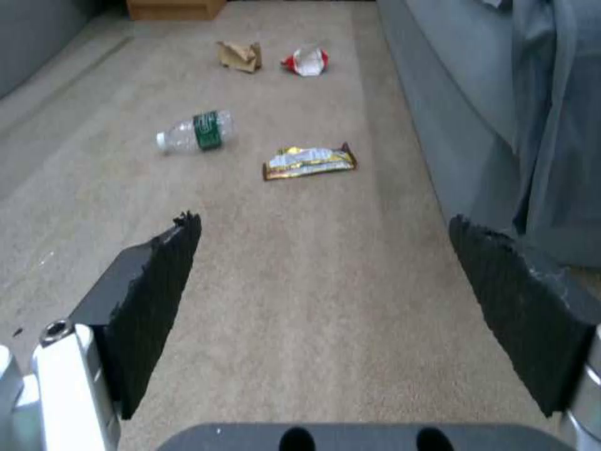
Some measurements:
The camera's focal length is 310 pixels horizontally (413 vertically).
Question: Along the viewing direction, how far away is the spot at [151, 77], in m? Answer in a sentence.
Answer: The distance from the camera to the spot at [151, 77] is 1.037 m.

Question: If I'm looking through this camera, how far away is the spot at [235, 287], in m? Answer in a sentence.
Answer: From the viewpoint of this photo, the spot at [235, 287] is 0.491 m away.

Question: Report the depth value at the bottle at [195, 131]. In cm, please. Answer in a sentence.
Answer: Looking through the camera, the bottle at [195, 131] is about 71.1 cm away.

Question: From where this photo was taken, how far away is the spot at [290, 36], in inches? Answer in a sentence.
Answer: The spot at [290, 36] lies at roughly 51.1 in from the camera.

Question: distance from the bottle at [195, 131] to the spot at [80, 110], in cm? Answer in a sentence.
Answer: The distance from the bottle at [195, 131] to the spot at [80, 110] is 44.8 cm.

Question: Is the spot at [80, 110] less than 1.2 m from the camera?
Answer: Yes.

